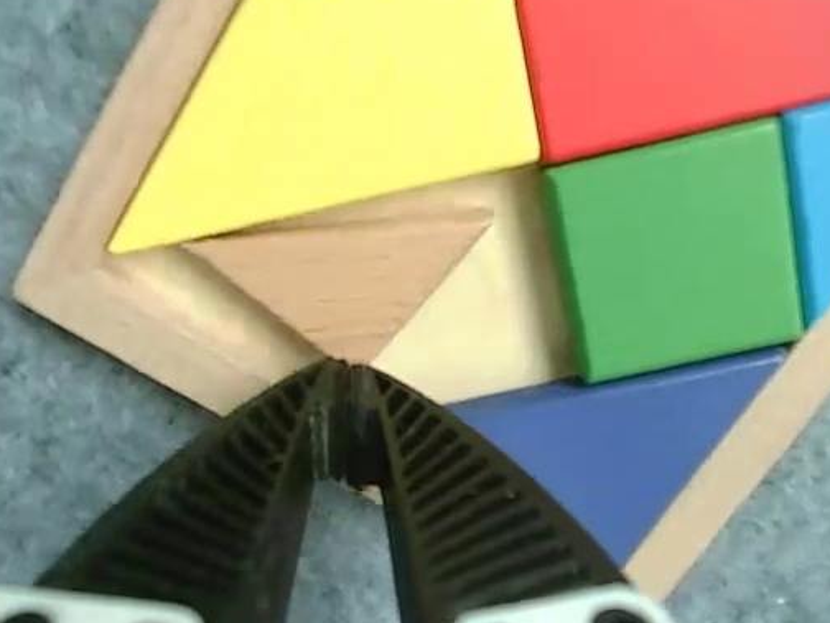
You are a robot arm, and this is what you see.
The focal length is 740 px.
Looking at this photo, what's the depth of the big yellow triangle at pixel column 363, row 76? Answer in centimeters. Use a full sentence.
The z-distance from the camera to the big yellow triangle at pixel column 363, row 76 is 10.8 cm.
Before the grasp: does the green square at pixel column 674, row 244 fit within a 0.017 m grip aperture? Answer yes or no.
No.
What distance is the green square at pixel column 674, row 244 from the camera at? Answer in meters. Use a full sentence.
From the viewpoint of this photo, the green square at pixel column 674, row 244 is 0.113 m away.
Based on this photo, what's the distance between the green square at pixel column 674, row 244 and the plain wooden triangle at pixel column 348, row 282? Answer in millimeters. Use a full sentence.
The plain wooden triangle at pixel column 348, row 282 lies at a distance from the green square at pixel column 674, row 244 of about 50 mm.
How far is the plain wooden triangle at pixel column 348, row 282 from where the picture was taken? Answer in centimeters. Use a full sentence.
The z-distance from the camera to the plain wooden triangle at pixel column 348, row 282 is 11.6 cm.
